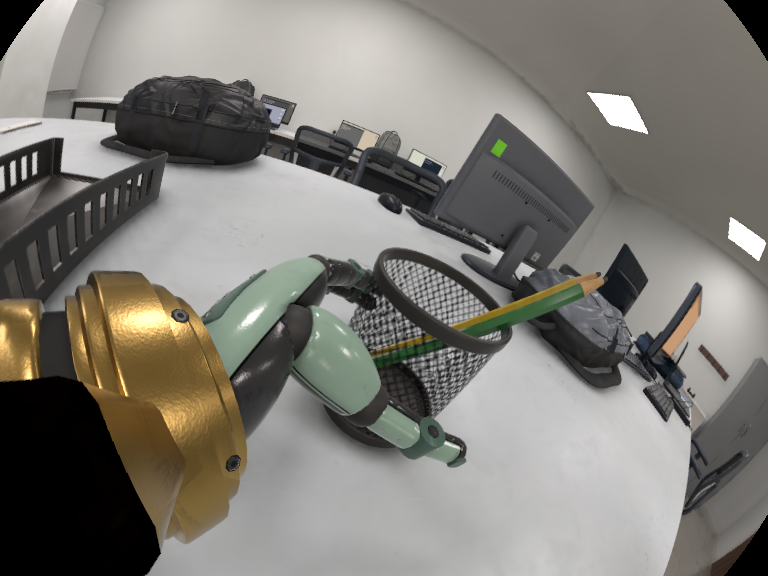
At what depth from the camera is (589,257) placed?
13.026ft

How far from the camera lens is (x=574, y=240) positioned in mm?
3998

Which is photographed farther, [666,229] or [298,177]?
[666,229]

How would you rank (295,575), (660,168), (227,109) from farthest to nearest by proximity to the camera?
(660,168), (227,109), (295,575)

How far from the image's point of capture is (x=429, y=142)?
275.3 cm

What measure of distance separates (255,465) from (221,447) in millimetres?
98

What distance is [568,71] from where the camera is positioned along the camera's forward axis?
1612 millimetres

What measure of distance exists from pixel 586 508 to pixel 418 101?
324.9 cm

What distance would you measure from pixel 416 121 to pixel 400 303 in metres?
3.125

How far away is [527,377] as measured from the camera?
0.968 feet

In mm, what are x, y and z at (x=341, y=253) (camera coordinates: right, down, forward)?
(-58, -47, 359)

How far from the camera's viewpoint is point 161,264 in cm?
18.0

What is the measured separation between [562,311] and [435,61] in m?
3.136

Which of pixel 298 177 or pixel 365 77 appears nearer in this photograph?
pixel 298 177

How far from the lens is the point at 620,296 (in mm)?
756

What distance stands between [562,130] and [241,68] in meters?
4.200

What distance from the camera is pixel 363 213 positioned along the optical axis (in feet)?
1.936

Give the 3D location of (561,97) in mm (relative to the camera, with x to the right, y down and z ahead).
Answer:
(2179, -2338, 2194)

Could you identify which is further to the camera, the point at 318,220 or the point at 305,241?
the point at 318,220

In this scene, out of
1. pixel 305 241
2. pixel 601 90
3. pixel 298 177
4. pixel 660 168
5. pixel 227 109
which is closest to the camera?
pixel 305 241

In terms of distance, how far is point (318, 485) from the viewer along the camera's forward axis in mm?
110

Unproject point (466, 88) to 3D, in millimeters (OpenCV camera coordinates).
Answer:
(959, -2320, 2420)

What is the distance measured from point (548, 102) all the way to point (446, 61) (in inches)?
61.12
